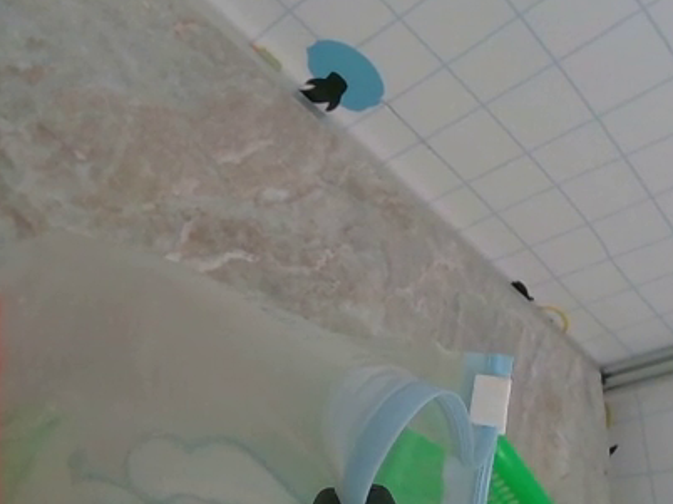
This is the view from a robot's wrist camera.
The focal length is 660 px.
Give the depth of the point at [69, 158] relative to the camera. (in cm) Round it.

42 centimetres.

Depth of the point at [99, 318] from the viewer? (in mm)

338 millimetres.

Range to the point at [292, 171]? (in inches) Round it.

23 inches.

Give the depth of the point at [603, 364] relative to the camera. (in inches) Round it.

39 inches.

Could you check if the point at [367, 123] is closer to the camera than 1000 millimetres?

Yes.

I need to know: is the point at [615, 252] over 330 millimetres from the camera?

Yes.

